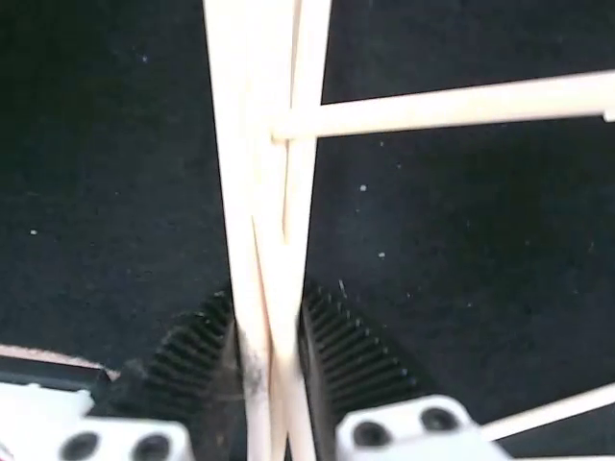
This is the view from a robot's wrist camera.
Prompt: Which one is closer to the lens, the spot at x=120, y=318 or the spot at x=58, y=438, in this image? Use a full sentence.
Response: Between the spot at x=120, y=318 and the spot at x=58, y=438, the lens is nearest to the spot at x=58, y=438.

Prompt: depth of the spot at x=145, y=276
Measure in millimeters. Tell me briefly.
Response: The scene depth at the spot at x=145, y=276 is 135 mm.

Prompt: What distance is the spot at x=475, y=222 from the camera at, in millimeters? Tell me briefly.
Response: The spot at x=475, y=222 sits 133 mm from the camera.

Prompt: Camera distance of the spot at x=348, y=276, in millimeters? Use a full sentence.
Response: The spot at x=348, y=276 appears at a camera distance of 138 mm.

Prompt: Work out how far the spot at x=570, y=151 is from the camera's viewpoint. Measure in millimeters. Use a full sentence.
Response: Looking through the camera, the spot at x=570, y=151 is about 126 mm away.

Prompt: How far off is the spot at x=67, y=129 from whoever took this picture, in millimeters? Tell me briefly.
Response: The spot at x=67, y=129 sits 117 mm from the camera.

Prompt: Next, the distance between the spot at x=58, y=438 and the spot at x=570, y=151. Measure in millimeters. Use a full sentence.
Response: From the spot at x=58, y=438 to the spot at x=570, y=151 it is 141 mm.

